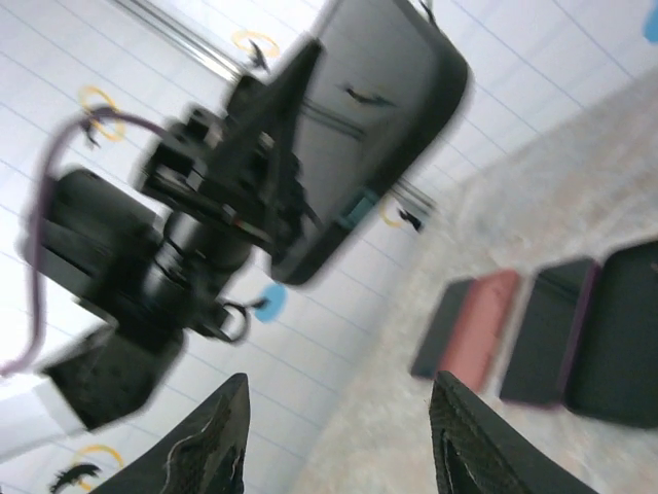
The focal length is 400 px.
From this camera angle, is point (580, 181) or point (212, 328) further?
point (580, 181)

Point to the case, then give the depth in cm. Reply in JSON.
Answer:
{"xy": [380, 113], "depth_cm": 9.8}

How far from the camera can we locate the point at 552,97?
1.860 ft

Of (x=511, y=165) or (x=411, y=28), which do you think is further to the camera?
(x=511, y=165)

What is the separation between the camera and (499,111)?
2.081 feet

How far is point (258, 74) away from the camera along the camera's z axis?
2.769ft

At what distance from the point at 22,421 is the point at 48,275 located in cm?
10.5

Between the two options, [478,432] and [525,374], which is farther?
[525,374]

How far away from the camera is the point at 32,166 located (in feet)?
2.35

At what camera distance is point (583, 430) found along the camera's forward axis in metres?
0.29

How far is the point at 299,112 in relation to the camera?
0.19 meters

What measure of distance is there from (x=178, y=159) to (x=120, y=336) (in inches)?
4.79

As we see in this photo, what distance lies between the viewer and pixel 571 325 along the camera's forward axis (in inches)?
13.37

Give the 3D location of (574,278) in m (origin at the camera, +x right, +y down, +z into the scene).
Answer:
(0.222, 0.028, 0.367)

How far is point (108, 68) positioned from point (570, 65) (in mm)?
810

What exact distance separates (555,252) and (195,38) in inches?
31.25

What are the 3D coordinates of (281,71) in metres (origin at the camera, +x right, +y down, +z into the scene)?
(-0.024, -0.083, 0.189)

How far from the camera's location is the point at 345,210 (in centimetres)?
9.4
